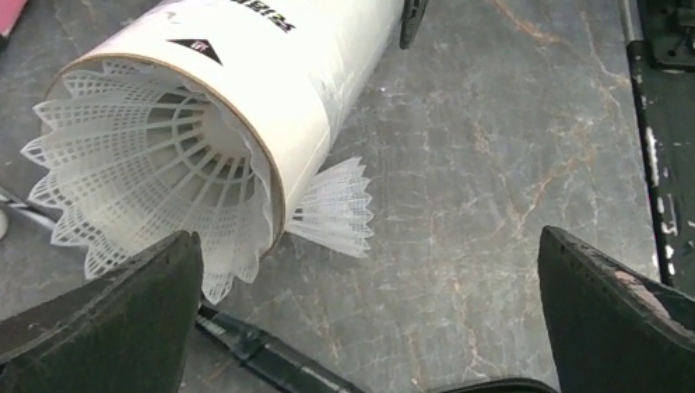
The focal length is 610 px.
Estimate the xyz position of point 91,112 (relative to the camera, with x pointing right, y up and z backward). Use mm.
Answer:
(-63, 21, -152)

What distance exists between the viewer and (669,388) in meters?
0.082

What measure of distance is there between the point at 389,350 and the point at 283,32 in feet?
0.899

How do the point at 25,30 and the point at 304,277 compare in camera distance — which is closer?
the point at 304,277

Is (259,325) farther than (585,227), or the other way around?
(585,227)

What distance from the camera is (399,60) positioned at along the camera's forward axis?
0.455m

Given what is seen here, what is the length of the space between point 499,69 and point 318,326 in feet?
0.771

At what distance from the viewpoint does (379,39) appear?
211mm

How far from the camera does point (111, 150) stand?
0.158 m

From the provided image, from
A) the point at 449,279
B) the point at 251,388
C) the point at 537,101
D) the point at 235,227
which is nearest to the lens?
the point at 235,227

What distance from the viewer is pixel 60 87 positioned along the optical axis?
0.145m

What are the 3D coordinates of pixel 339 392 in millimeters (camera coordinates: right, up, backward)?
(-4, -110, -348)

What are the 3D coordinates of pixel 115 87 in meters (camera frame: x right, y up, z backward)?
(-0.056, 0.027, -0.149)

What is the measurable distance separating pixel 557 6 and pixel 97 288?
0.460 m

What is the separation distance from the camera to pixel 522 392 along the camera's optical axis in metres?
0.364

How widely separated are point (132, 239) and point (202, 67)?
0.187 feet

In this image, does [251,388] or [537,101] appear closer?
[251,388]

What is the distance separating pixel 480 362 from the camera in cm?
38.5

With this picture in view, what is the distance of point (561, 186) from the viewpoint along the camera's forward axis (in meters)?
0.426

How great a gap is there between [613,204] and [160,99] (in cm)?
35.6

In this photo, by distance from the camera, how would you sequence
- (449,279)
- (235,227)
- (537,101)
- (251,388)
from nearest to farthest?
1. (235,227)
2. (251,388)
3. (449,279)
4. (537,101)

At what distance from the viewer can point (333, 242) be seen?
0.386 m

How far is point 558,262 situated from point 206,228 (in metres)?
0.088
